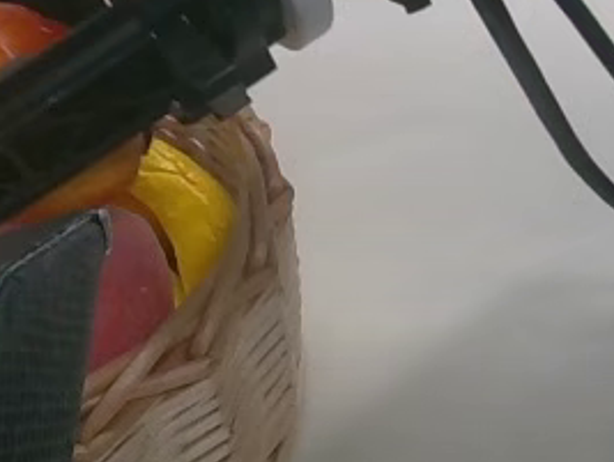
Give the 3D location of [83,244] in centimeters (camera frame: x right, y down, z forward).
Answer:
(-2.3, 0.1, 9.3)

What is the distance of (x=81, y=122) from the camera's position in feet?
0.597

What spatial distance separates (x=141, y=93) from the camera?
18.5cm

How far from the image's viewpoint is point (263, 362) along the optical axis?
243mm

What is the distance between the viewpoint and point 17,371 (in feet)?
0.245

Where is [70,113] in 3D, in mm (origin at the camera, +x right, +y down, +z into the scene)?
(-47, -24, 180)

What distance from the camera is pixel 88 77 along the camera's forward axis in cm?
17.8

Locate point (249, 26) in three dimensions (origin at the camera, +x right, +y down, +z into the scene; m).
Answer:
(-0.012, -0.043, 0.189)

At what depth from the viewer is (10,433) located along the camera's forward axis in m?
0.073

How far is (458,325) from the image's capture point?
0.327 meters

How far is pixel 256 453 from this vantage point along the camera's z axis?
0.261 m

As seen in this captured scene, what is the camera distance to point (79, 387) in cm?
9.2
